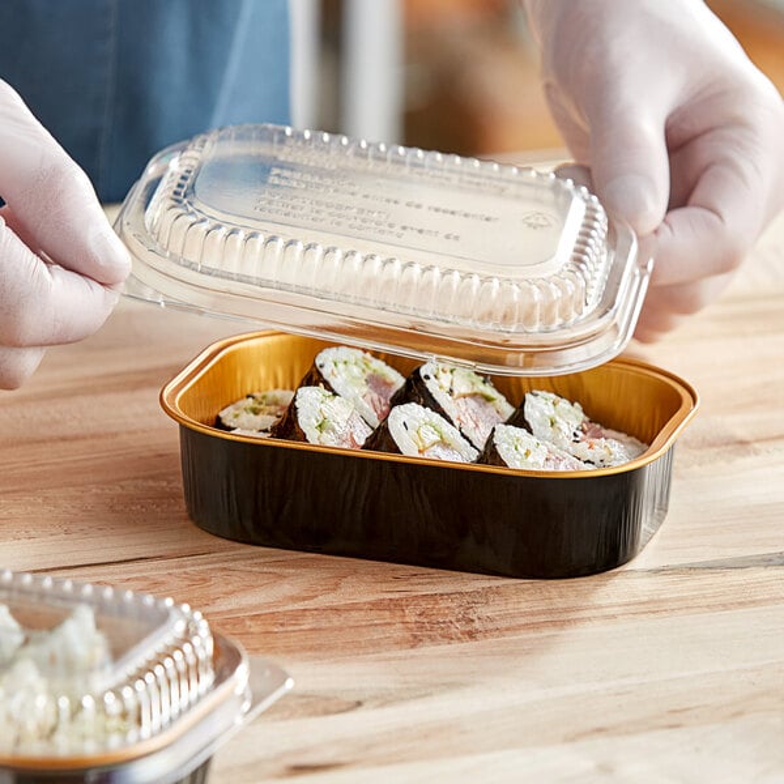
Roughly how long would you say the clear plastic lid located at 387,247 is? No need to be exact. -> 18 centimeters.
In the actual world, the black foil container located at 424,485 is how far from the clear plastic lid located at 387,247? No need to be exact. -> 8 centimeters.
